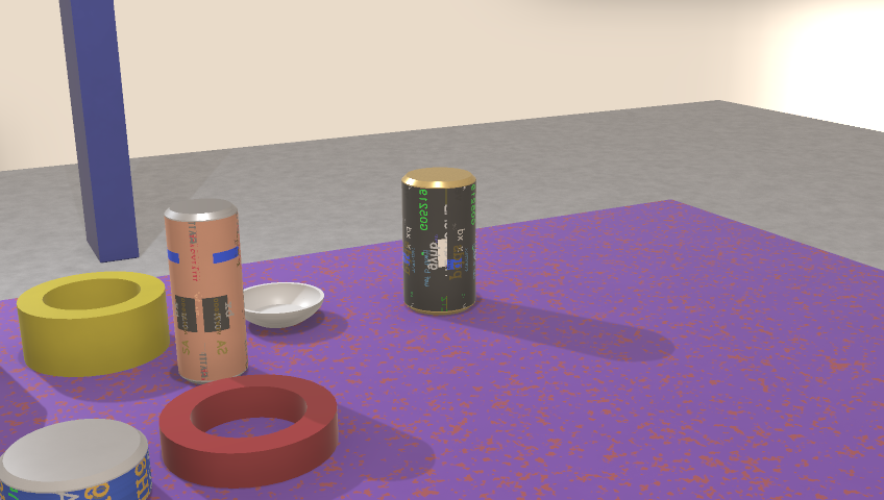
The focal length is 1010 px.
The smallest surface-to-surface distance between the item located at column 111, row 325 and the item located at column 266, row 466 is 11.2 cm.
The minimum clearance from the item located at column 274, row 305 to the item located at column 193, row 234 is 5.1 cm.
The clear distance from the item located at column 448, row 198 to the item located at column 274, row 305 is 7.3 cm.
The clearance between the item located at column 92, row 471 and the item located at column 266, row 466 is 1.4 cm.
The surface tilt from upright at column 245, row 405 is 0°.
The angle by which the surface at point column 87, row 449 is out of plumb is 90°.
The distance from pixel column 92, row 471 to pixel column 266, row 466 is 10.2 cm.
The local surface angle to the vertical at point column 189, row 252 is 0°.
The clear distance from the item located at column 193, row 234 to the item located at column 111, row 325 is 3.4 cm.
